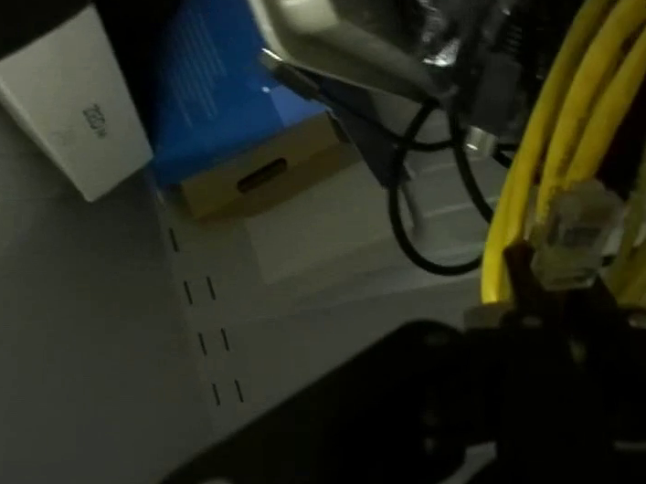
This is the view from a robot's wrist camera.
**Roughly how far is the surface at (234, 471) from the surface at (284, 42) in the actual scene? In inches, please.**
5.6

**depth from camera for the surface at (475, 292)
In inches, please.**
16.5

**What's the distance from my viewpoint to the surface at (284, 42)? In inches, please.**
7.8

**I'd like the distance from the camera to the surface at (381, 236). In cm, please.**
43.2

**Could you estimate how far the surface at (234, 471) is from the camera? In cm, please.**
8.8

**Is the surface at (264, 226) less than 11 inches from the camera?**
No.

